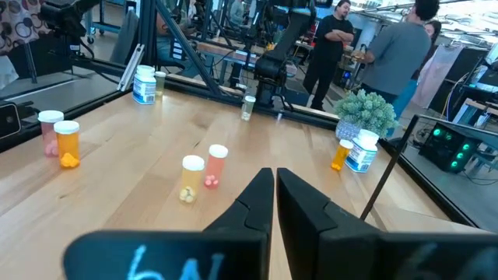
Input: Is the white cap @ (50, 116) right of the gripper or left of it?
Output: left
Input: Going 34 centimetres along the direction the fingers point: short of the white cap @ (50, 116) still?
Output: Nope.
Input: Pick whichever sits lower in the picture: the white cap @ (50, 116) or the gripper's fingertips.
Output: The gripper's fingertips.
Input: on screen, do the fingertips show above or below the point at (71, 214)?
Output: Above.
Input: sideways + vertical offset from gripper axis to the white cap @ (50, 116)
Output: 27.0 centimetres to the left, 2.8 centimetres down.
